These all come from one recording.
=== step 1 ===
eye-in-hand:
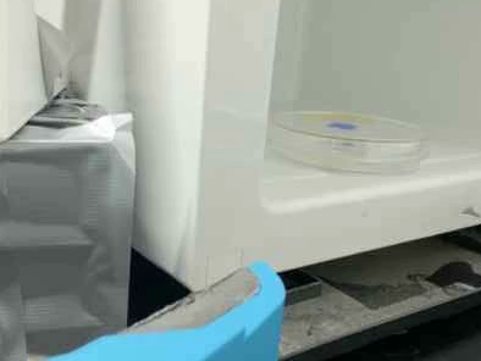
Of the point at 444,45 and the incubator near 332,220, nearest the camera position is the incubator near 332,220.
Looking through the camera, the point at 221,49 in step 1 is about 8 inches away.
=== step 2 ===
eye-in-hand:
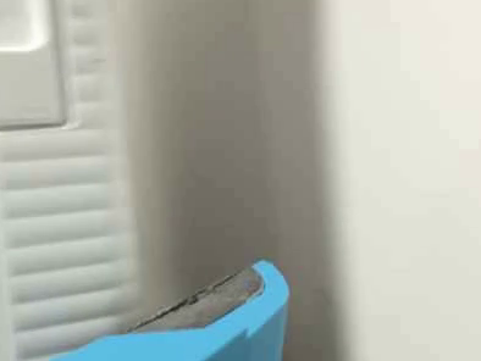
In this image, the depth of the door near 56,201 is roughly 6 inches.
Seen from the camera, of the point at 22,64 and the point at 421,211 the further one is the point at 421,211.
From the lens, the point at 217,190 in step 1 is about 8 inches away.
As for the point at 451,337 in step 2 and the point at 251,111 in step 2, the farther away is the point at 251,111 in step 2.
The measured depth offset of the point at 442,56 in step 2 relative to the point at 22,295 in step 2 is 2 inches.
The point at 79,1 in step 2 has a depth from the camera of 6 inches.
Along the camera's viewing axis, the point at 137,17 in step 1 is 9 inches out.
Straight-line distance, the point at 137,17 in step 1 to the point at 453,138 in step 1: 11 inches.
